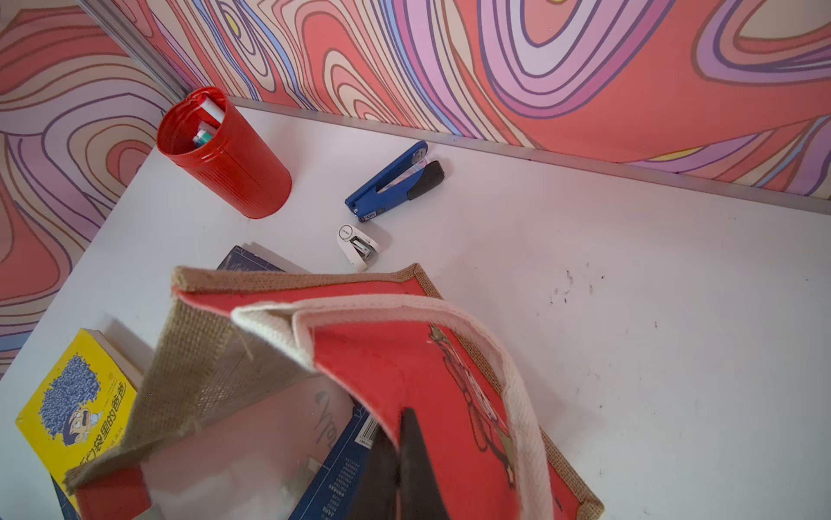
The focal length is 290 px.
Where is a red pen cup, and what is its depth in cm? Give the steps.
Location: (235, 165)
Edges: (201, 182), (253, 130)
Apparent size = sqrt((253 - 201)^2 + (182 - 130)^2) = 74 px
Physical size ≈ 9.8 cm
Depth = focal length * physical size / apparent size = 290 * 9.8 / 74 = 38.4 cm
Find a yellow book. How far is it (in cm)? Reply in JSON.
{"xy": [70, 421], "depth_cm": 39.9}
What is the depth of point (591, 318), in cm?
35.8
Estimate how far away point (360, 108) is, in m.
0.54
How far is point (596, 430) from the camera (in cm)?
31.9
